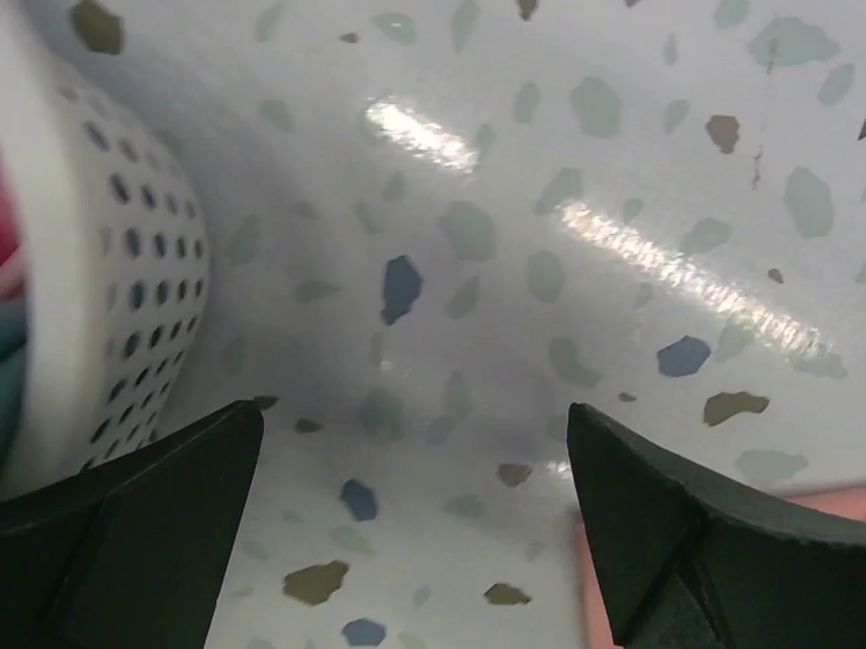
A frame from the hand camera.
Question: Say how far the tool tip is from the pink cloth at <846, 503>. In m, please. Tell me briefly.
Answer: Around 0.137 meters, I'd say.

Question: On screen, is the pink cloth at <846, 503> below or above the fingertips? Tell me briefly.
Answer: The pink cloth at <846, 503> appears below the fingertips in the frame.

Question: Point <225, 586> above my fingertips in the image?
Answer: No.

